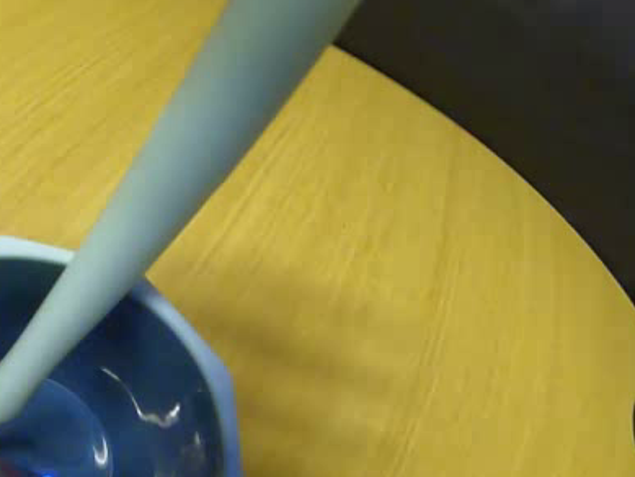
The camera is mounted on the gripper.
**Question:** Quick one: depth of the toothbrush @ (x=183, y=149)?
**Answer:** 59 millimetres

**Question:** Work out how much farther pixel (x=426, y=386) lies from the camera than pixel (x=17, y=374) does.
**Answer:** 198 millimetres

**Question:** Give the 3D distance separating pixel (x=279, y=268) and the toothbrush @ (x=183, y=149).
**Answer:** 208 millimetres

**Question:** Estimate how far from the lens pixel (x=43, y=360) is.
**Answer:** 75 millimetres

